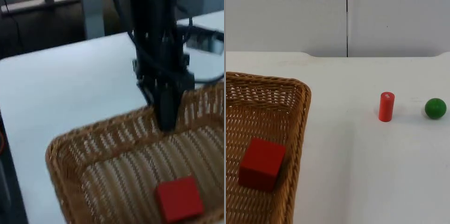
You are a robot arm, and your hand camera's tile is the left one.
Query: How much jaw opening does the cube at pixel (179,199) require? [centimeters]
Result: 6.3cm.
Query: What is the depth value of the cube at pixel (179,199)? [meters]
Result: 0.528m.
